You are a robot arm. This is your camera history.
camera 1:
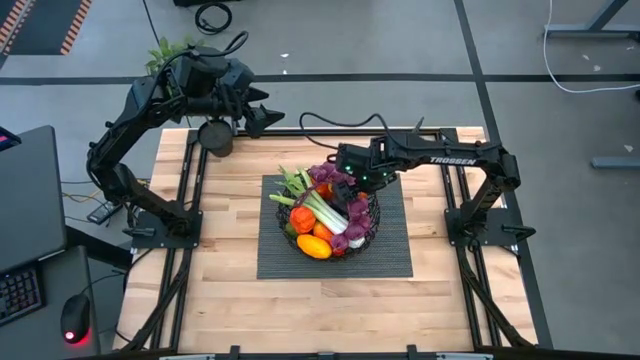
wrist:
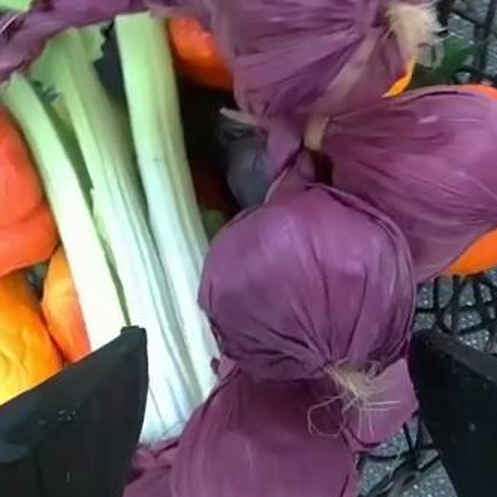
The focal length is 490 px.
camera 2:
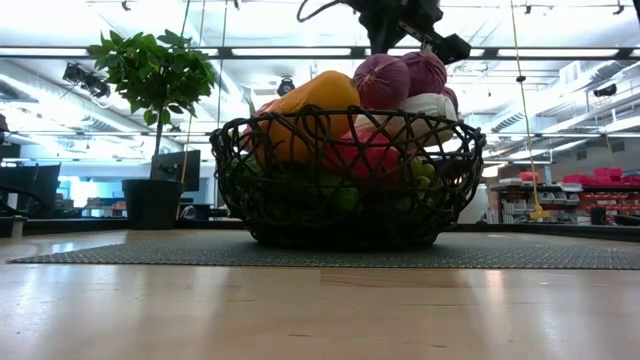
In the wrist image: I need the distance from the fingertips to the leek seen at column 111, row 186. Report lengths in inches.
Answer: ~4.5 inches
